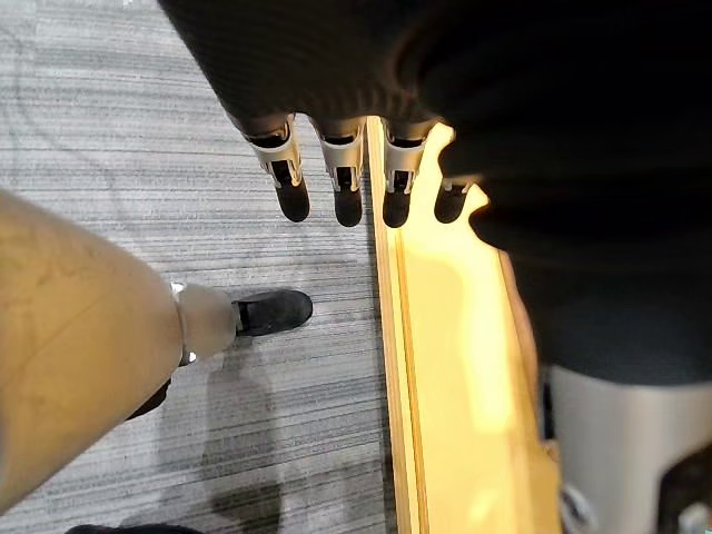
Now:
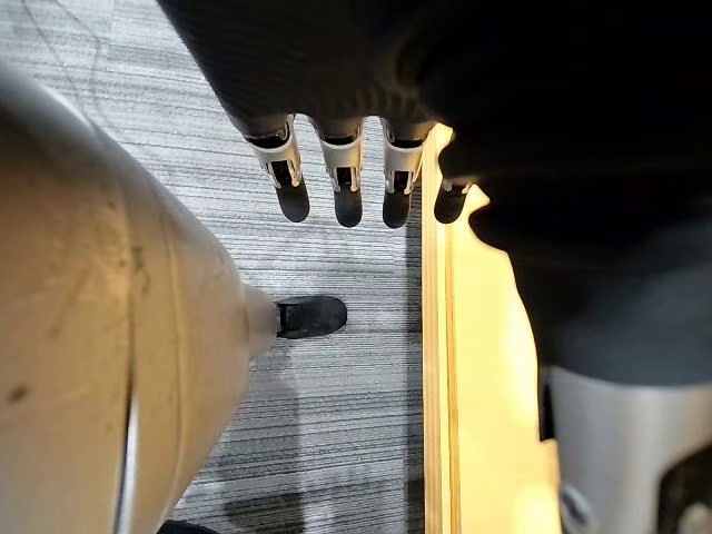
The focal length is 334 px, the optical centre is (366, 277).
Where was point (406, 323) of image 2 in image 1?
[373, 310]
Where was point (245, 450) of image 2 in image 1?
[220, 449]
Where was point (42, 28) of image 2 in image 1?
out of view
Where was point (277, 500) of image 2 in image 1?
[256, 493]
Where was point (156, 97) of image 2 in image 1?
[90, 99]
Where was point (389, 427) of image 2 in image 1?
[363, 412]
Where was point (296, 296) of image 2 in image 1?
[258, 293]
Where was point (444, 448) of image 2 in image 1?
[406, 429]
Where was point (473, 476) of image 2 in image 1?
[435, 452]
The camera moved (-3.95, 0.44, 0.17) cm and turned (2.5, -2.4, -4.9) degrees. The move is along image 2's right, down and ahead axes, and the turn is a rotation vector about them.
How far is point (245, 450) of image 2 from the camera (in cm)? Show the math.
Match in image 1: (220, 449)
Lens distortion: small
With the camera's turn undone = (220, 449) rotated by (-2.5, 2.4, 4.9) degrees = (219, 452)
Parallax in x = 219 - 245 = -26 px
Pixels from centre = 219 - 366 = -147 px
Depth = (focal length * move right - pixels from centre * move ahead) / parallax = (334 * (-3.95) - (-147) * 0.17) / (-26) = (-1319.3 - (-24.99)) / (-26) = -1294.31 / (-26) = 49.8 cm
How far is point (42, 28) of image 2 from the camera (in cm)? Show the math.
Match in image 1: out of view, so can't triangulate
Estimated depth ≈ 51.3 cm
